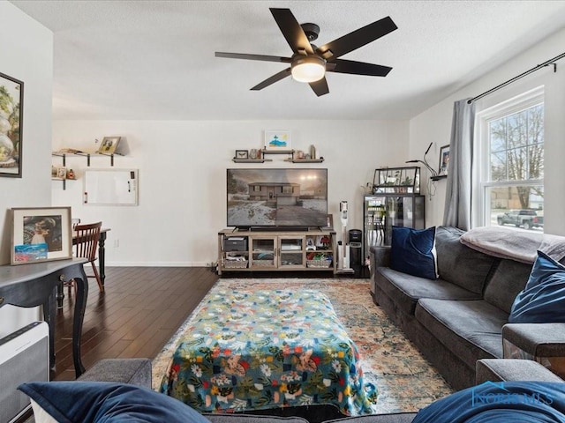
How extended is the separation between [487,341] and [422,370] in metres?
0.60

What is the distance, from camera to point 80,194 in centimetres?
486

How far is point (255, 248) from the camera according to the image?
4457 millimetres

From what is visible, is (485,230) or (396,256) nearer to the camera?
(485,230)

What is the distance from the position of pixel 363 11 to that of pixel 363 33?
1.28 ft

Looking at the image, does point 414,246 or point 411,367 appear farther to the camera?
point 414,246

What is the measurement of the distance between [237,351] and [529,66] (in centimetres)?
321

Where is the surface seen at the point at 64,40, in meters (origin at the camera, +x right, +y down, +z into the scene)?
(-1.80, -1.42, 2.39)

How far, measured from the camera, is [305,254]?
14.4ft

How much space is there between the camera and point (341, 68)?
226 cm

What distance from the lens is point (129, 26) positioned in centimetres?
220

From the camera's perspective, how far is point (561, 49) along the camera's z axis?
219cm

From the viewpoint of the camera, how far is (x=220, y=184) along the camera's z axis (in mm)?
4875

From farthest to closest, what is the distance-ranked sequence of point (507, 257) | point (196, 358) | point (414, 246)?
point (414, 246)
point (507, 257)
point (196, 358)

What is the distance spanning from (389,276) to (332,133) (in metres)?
2.93

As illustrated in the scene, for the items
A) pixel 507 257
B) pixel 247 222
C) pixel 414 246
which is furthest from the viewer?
pixel 247 222

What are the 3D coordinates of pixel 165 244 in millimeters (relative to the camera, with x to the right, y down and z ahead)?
(-1975, 559, 4871)

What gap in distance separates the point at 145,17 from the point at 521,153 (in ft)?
11.2

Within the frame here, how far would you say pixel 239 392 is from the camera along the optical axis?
4.65 ft

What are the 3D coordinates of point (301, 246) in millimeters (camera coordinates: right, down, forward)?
(292, 537, 4441)

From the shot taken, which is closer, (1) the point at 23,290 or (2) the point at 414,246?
(1) the point at 23,290

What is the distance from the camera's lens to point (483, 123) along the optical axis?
3143mm

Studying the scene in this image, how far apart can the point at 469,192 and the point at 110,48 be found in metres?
3.75
